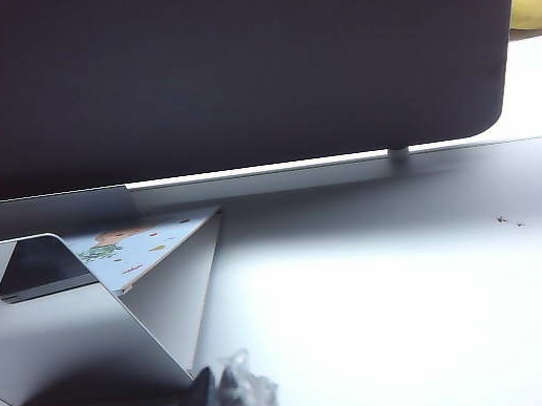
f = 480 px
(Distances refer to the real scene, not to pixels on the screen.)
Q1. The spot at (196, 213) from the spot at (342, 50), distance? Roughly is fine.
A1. Around 257 mm

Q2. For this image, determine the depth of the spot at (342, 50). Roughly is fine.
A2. Around 433 mm

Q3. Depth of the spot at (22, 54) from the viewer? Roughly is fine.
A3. Around 481 mm

